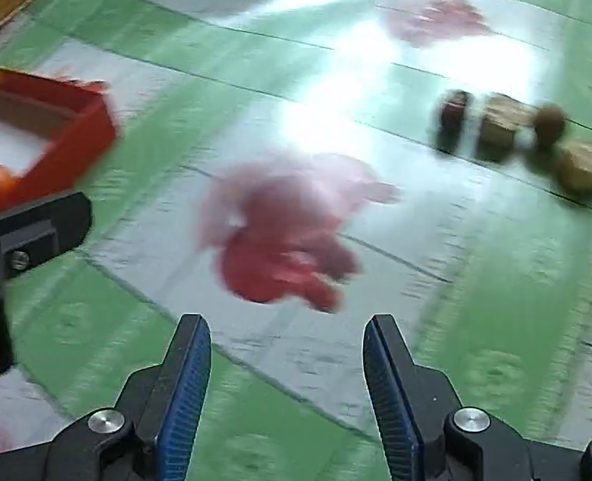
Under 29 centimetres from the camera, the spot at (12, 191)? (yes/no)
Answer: yes
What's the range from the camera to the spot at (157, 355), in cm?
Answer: 17.9 centimetres, roughly.
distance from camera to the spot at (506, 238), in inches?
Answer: It's roughly 7.6 inches from the lens.
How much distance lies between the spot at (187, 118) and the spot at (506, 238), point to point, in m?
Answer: Best guess: 0.184 metres.
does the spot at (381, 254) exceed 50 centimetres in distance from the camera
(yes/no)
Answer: no
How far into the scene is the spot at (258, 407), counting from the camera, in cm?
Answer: 16.3 centimetres or so.
